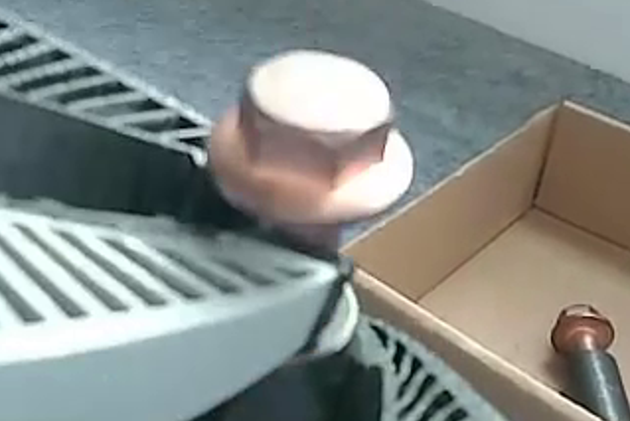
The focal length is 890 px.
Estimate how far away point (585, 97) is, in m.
0.476
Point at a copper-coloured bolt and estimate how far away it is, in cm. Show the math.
Position in the image: (585, 331)
Opposite edges: (569, 381), (617, 369)
Span in pixels = √((617 - 569)² + (381 - 369)²) = 49 px
Physical span ≈ 1.5 cm
Depth = focal length · physical span / span in pixels = 890 · 1.5 / 49 = 27.2 cm
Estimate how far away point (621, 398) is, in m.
0.270
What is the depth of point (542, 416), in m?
0.221
